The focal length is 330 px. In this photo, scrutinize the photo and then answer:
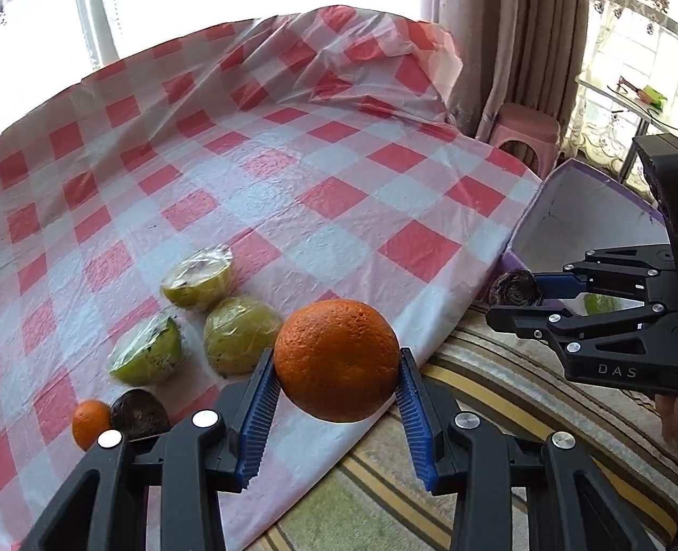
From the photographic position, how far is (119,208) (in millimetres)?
357

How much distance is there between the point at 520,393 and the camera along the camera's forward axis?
0.181 meters

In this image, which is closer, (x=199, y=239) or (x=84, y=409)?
(x=84, y=409)

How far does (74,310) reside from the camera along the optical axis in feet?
0.830

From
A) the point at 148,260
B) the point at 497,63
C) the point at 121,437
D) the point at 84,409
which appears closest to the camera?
the point at 121,437

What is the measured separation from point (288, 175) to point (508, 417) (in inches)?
12.85

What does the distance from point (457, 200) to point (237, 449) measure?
32.4cm

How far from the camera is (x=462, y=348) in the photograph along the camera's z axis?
0.230 m

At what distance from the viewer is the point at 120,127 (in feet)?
1.384

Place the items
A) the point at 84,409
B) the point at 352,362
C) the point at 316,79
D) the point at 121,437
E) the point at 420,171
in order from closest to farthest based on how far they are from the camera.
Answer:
the point at 121,437, the point at 352,362, the point at 84,409, the point at 420,171, the point at 316,79

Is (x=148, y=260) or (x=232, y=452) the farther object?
(x=148, y=260)

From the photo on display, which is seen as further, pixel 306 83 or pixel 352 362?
pixel 306 83

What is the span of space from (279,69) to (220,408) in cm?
58.3

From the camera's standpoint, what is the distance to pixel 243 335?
207 mm

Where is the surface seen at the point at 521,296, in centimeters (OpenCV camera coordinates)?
(11.6, 1.3, 18.7)

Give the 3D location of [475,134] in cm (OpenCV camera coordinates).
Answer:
(54.6, -56.8, 115.6)

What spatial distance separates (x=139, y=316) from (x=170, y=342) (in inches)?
3.31

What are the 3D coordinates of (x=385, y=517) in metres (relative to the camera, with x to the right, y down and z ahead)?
(0.024, 0.125, 0.136)

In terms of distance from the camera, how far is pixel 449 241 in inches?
11.37

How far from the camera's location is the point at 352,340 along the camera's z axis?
0.330ft

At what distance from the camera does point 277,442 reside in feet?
0.606

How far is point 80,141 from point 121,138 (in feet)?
0.264

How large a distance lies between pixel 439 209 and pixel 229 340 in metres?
0.234
